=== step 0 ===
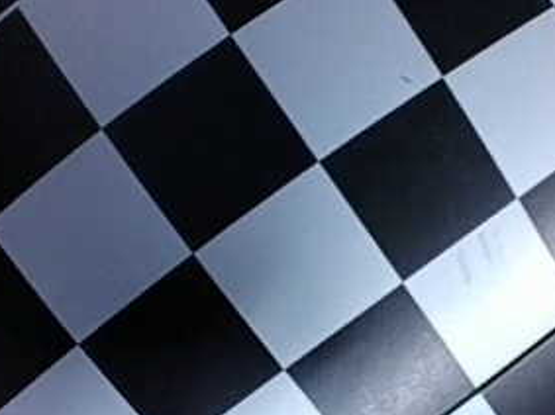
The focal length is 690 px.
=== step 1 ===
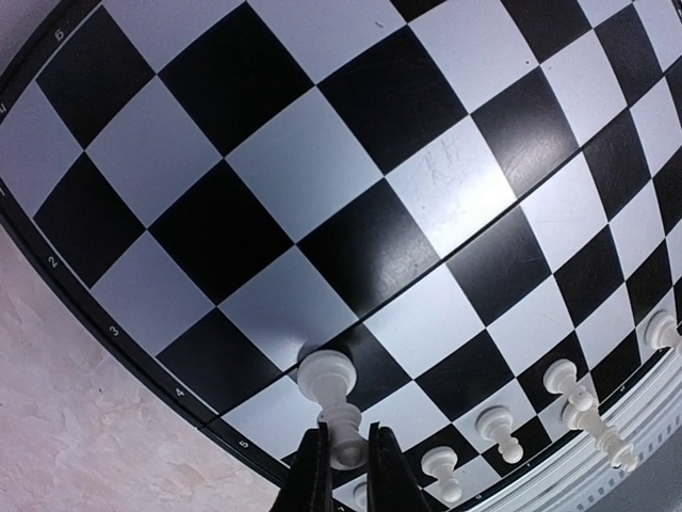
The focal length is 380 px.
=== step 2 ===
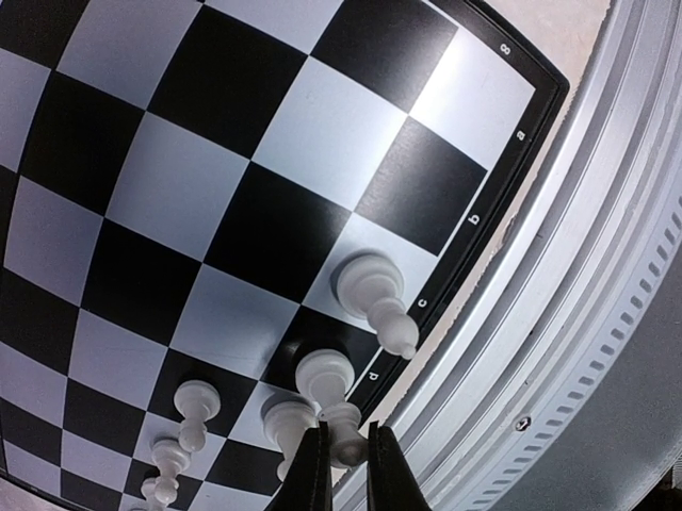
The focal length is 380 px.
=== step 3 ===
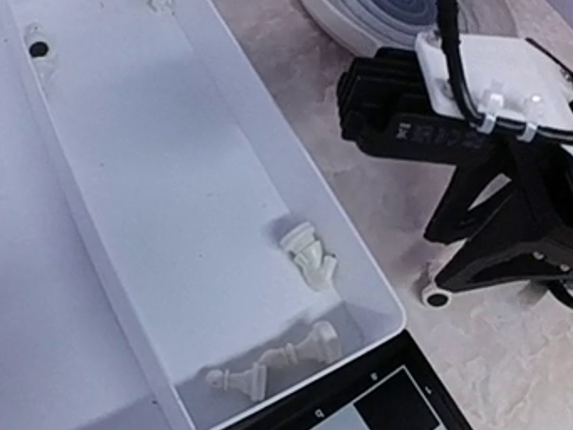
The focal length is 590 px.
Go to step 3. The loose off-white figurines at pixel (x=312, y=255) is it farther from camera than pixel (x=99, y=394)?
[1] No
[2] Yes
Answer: 2
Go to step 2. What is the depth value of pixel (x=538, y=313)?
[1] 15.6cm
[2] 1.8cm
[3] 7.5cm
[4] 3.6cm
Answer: 1
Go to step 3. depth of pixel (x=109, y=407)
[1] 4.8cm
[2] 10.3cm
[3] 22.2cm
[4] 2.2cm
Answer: 3
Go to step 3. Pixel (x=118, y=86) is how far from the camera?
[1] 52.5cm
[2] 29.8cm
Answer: 2
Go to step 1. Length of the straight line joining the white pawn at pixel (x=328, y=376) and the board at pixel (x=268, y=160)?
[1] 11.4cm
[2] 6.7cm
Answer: 2
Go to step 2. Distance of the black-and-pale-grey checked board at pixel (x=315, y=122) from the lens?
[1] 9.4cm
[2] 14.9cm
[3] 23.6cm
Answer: 1
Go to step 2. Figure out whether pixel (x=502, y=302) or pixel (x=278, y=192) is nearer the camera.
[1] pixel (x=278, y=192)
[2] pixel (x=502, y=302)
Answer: 1
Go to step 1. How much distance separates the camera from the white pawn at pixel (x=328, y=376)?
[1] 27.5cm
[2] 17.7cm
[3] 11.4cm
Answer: 3
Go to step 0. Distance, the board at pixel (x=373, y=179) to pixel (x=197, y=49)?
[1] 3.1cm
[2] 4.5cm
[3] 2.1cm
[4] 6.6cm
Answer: 2
